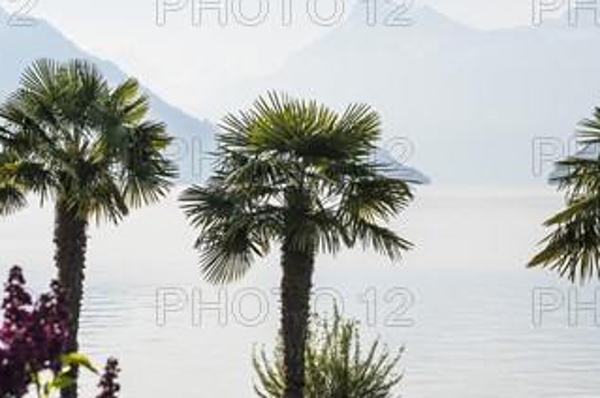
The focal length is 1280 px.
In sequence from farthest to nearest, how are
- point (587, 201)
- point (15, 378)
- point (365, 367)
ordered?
point (365, 367) > point (587, 201) > point (15, 378)

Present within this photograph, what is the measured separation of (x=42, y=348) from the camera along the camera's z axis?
5.48 meters

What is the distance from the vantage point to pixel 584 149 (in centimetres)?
2231

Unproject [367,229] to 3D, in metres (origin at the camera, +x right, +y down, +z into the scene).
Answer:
(1.24, 0.57, 23.38)

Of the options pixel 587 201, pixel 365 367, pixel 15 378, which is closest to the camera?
pixel 15 378

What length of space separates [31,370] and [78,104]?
2044 centimetres

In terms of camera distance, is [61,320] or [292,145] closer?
[61,320]

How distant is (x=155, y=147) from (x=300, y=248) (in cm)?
492

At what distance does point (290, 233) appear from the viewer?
2251 cm

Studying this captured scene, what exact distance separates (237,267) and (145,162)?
325 cm

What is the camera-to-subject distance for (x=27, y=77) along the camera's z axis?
25563 mm

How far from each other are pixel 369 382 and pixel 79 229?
9159mm

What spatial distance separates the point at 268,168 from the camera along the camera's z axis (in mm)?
23175

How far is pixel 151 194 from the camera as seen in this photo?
25640 mm

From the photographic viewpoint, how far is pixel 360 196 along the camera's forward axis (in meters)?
23.0

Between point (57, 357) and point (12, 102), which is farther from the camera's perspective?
point (12, 102)

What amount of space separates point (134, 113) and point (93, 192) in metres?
1.93

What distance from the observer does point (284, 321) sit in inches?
921

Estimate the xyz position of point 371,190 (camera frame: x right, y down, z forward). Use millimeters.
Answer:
(1288, -152, 22941)

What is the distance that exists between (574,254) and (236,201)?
6.18 m

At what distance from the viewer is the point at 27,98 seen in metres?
25.6

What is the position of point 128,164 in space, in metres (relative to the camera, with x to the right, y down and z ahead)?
(-3.35, -0.68, 25.09)

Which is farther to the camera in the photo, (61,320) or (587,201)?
(587,201)
